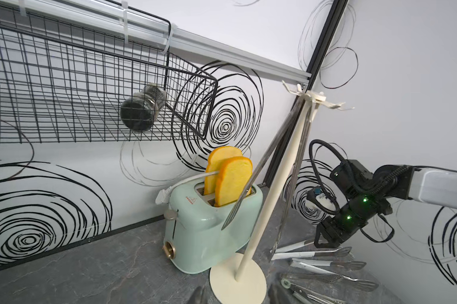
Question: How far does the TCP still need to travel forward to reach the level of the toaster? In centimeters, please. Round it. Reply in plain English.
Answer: Around 24 cm forward.

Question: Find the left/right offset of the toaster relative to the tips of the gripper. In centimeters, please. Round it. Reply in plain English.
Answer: Approximately 8 cm left.

